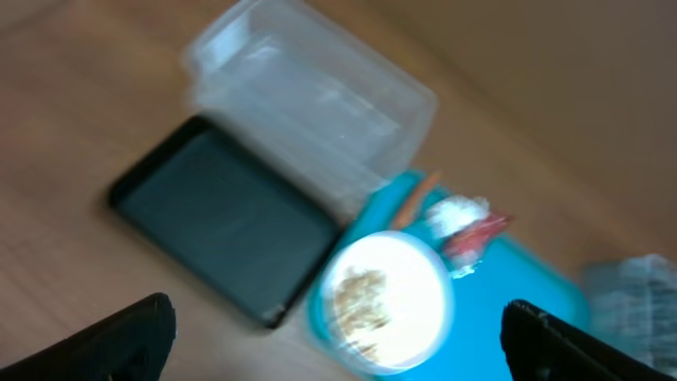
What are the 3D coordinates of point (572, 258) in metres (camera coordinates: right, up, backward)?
(0.433, -0.124, -0.632)

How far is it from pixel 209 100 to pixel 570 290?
67.3cm

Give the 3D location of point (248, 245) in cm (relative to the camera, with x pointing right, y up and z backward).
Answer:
(-12.3, -7.2, -46.5)

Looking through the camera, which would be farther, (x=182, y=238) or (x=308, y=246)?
(x=308, y=246)

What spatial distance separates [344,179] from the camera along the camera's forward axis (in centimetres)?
49.3

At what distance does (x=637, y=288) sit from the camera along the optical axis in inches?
20.72

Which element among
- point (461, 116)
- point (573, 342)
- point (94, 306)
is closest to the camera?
point (573, 342)

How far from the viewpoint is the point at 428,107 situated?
514 millimetres

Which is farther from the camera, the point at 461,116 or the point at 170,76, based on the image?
the point at 461,116

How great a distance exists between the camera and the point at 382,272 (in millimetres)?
501

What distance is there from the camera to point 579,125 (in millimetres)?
643

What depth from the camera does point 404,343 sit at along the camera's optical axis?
47.7 centimetres

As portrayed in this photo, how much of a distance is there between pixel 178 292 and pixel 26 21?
44.3 centimetres

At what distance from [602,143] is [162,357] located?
31.03 inches

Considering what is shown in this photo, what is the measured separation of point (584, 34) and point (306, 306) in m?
0.591

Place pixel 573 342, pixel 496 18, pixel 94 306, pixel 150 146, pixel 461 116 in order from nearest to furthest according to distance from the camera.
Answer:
pixel 573 342, pixel 94 306, pixel 150 146, pixel 496 18, pixel 461 116

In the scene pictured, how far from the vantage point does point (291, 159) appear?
52.1 cm

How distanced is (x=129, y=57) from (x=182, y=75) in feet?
0.256

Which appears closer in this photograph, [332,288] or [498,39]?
[332,288]

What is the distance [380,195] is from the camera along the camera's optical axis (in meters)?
0.551

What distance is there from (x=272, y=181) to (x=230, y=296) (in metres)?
0.169

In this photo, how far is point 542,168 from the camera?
2.253ft

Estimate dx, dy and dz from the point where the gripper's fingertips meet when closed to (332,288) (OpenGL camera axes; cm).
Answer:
(-0.8, -9.7, -37.3)

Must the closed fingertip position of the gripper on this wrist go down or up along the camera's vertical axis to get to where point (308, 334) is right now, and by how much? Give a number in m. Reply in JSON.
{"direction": "down", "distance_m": 0.154}

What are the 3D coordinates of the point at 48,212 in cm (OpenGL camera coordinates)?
(-35.1, -2.4, -41.0)

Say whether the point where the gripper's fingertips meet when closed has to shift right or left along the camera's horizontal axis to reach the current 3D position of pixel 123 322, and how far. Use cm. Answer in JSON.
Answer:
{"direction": "left", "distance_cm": 4.6}

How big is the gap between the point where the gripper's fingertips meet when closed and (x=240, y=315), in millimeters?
381
